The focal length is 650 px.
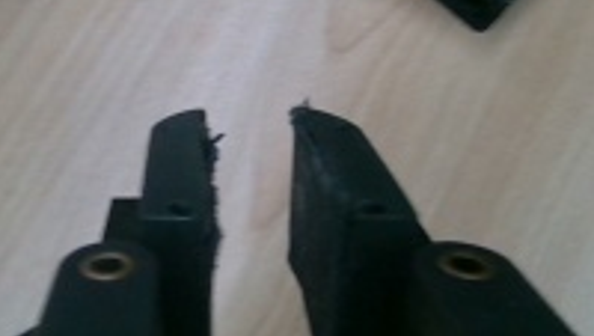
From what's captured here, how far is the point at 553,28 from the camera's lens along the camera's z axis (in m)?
0.200

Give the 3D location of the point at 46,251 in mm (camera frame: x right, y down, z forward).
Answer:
(-67, 23, 166)

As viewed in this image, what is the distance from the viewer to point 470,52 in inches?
7.67

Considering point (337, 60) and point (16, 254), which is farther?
point (337, 60)

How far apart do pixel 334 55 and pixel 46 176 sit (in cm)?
8.9

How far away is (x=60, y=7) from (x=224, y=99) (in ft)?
0.190

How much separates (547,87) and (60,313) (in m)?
0.166

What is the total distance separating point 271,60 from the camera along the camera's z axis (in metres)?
0.188

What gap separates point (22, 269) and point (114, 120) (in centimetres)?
4.8

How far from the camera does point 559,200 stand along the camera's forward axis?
186 millimetres

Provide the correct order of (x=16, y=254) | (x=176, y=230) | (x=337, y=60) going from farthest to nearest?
(x=337, y=60), (x=16, y=254), (x=176, y=230)

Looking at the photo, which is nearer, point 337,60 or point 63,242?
point 63,242

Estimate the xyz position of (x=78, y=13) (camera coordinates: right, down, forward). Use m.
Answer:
(-0.066, -0.047, 0.185)

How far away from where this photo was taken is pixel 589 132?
19.2cm

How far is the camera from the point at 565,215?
0.185 m

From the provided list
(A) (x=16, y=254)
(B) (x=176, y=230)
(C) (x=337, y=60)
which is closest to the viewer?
(B) (x=176, y=230)

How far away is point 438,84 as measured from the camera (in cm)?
19.1

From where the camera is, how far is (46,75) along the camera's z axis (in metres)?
0.178

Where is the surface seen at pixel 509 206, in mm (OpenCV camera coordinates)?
(55, 10, 184)

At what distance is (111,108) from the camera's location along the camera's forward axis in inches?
7.02

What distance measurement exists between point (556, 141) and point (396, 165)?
4.5cm

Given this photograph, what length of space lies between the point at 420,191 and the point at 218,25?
7.4 cm
